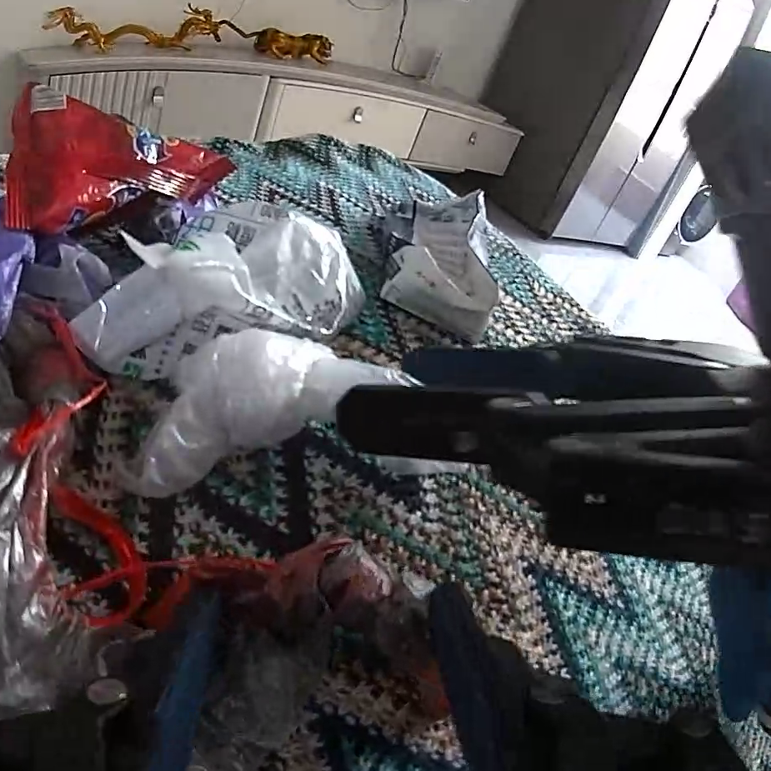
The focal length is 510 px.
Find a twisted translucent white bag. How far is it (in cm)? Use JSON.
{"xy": [237, 408], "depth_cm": 13.1}
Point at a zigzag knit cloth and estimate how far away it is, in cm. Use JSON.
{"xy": [503, 566], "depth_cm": 15.5}
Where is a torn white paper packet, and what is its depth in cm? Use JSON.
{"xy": [445, 257], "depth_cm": 22.9}
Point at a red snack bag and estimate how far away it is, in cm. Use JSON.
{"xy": [87, 166], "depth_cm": 13.4}
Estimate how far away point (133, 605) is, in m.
0.114
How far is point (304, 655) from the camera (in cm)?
11.4
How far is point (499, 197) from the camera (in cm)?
191.5
